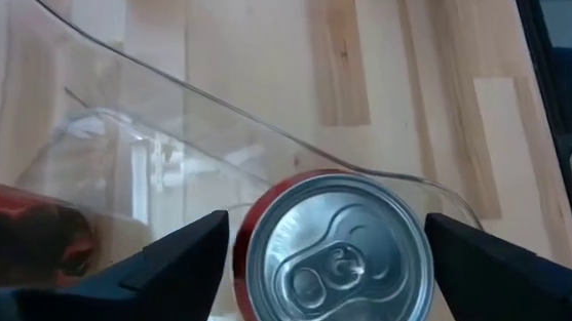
- Which of these is closer to the viewer: the spot at pixel (x=284, y=282) or the spot at pixel (x=10, y=109)?
= spot at pixel (x=284, y=282)
- Which of these is closer to the viewer: the spot at pixel (x=491, y=303) or the spot at pixel (x=567, y=156)?
= spot at pixel (x=491, y=303)
- If I'm looking through this camera, how far away is the spot at pixel (x=308, y=77) in cm? Just the number.
= 25.1
- From where this photo was taken, how far away is the spot at pixel (x=571, y=21) in cm? Just the number.
= 27.7
- Depth of the spot at pixel (x=147, y=49) from the viewer in cm? Just the number.
= 24.9
- Find the real distance, not the image one, between the spot at pixel (x=308, y=77) and the spot at pixel (x=567, y=156). (in cm) Just the number.
= 20.4
